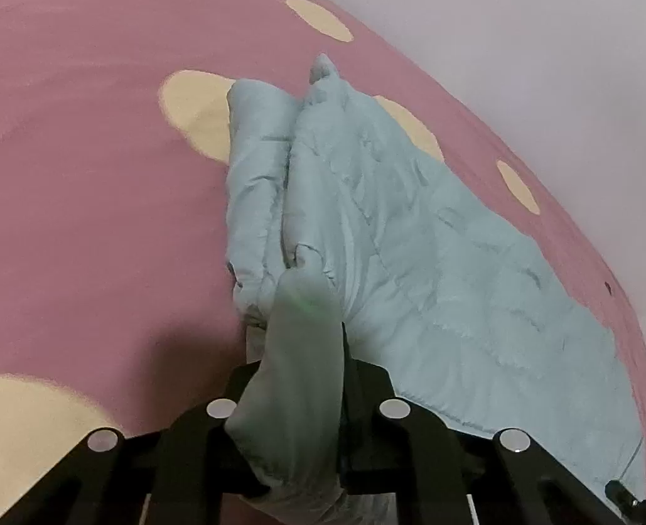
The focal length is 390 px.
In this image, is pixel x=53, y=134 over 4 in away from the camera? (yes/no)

yes

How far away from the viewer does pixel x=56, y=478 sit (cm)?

The depth is 5.2 cm.

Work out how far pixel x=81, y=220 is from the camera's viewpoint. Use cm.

Looks like 15.0 cm.

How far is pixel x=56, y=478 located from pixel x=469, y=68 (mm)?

It comes to 722 mm.

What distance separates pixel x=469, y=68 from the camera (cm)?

About 58.0 cm from the camera.

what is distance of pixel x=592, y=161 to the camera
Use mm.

I'd say 623 mm.

